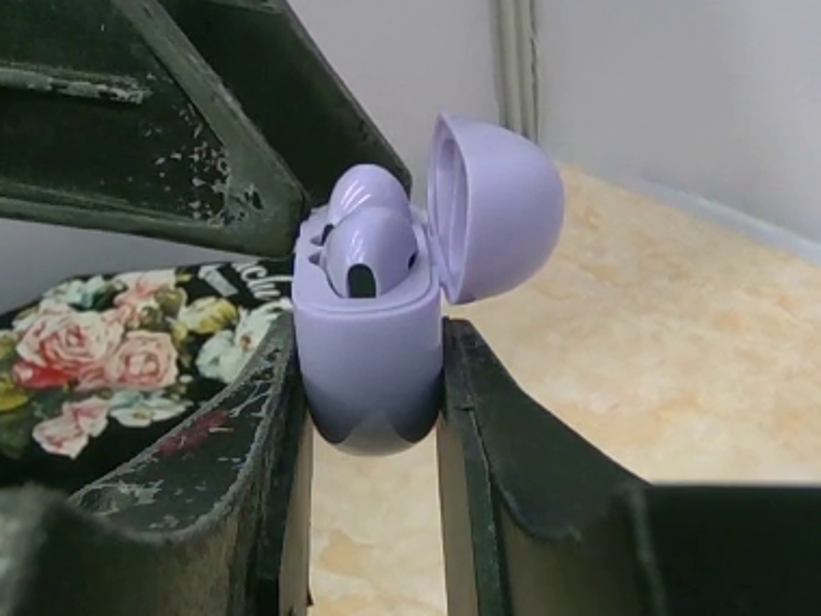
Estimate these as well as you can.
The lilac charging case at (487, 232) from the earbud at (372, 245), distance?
1.5 cm.

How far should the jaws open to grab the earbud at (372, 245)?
1.3 cm.

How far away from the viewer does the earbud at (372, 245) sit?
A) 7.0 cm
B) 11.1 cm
B) 11.1 cm

